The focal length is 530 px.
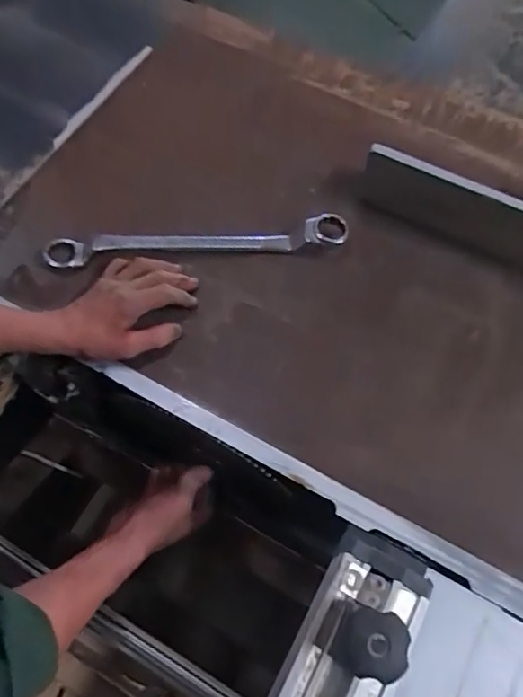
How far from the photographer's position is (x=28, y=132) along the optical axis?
80.4 centimetres

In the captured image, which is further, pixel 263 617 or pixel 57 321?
pixel 263 617

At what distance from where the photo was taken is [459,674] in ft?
1.589

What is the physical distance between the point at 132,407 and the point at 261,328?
0.197 m

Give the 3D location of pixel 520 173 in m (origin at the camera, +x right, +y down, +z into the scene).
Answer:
(0.364, -0.245, 0.745)

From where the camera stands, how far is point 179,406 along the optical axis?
59.9 cm

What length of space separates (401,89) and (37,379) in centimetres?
68.9

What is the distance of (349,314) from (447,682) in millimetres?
384

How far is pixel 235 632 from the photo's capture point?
1.057 metres

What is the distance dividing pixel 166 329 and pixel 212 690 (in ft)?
1.288

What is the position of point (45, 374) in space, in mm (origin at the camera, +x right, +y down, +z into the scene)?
(-298, 37, 730)

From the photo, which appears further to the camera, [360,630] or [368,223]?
[368,223]

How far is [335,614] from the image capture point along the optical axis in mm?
441

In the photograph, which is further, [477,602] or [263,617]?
[263,617]

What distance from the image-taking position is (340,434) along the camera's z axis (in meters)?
0.576

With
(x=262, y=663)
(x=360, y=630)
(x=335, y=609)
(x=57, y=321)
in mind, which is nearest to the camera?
(x=360, y=630)

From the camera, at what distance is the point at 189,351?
0.624 meters

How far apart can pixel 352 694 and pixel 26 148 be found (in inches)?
31.73

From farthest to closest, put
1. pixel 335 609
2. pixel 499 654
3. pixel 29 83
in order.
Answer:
1. pixel 29 83
2. pixel 499 654
3. pixel 335 609

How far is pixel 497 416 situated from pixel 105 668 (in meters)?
0.515

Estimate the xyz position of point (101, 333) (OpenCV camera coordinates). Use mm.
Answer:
(-178, -16, 587)

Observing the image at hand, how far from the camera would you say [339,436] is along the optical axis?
0.576m

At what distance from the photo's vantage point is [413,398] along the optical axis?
1.923ft
